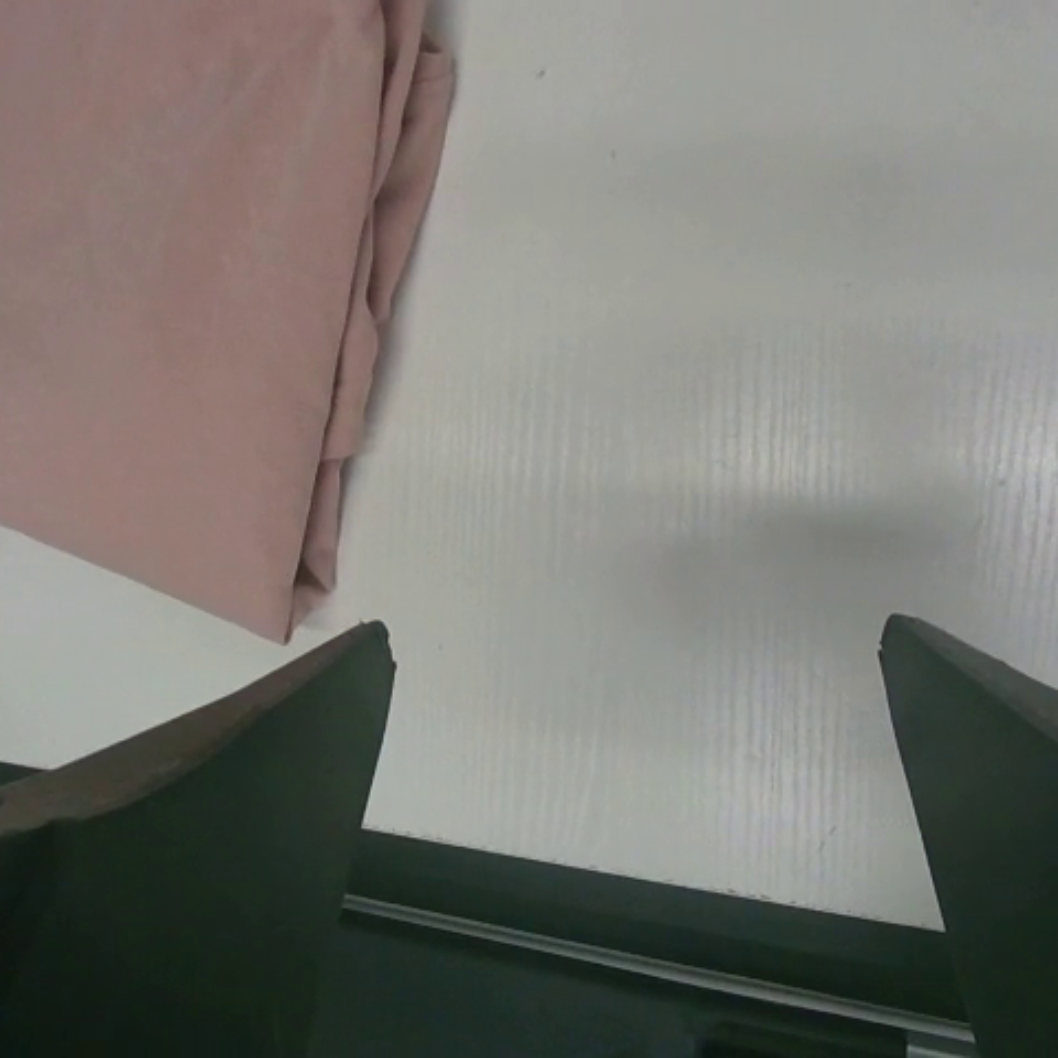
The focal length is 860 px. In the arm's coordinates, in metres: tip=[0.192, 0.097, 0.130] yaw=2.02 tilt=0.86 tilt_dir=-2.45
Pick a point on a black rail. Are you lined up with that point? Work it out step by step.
Black rail: pixel (664, 915)
Where the gripper would land if it went straight down: (745, 576)
Offset right in the picture ≈ -0.027 m
Offset up in the picture ≈ -0.113 m
Picture right, in the arm's axes = (cos(yaw), sin(yaw)) = (cos(2.02), sin(2.02)) = (-0.434, 0.901)
Picture up, in the arm's axes = (-sin(yaw), cos(yaw)) = (-0.901, -0.434)
Move = offset right × picture right + offset up × picture up = -0.027 × (-0.434, 0.901) + (-0.113) × (-0.901, -0.434) = (0.114, 0.025) m
Target = tip + move = (0.192, 0.097) + (0.114, 0.025) = (0.306, 0.122) m
Distance to move = √(0.114² + 0.025²) = 0.117 m
Lined up (within 0.02 m)? 0.117 ≥ 0.02, so no
